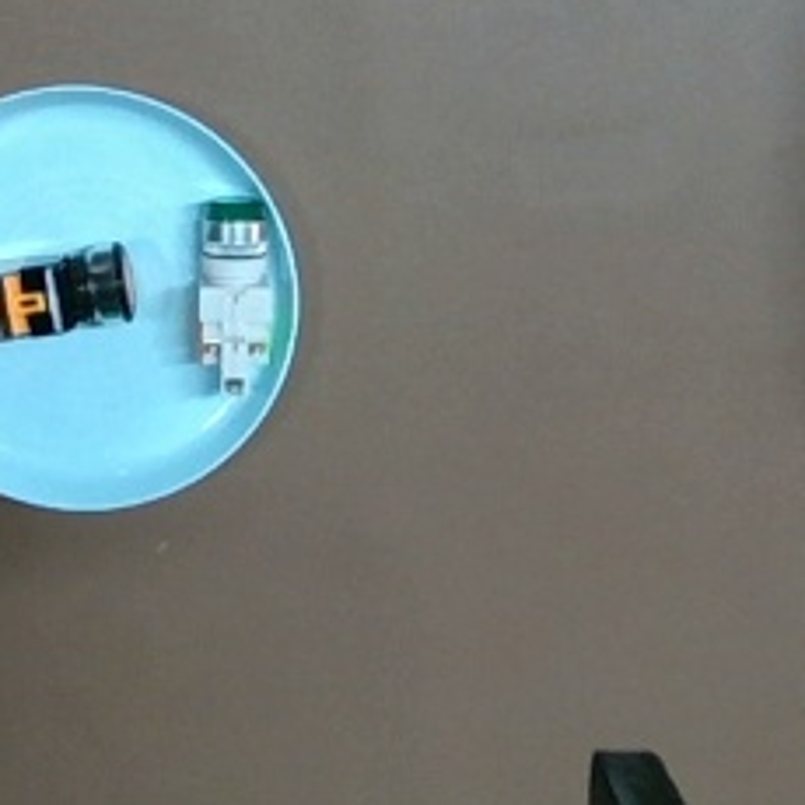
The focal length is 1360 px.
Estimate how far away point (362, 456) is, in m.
0.612
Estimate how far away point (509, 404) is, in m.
0.609
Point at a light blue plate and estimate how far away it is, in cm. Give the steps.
Location: (89, 418)
Edge pixels: (80, 89), (80, 509)
Size in the image = 509 - 89 = 420 px
Physical size ≈ 18.4 cm
Distance = focal length * physical size / size in the image = 1360 * 18.4 / 420 = 59.6 cm
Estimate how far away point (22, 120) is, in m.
0.574
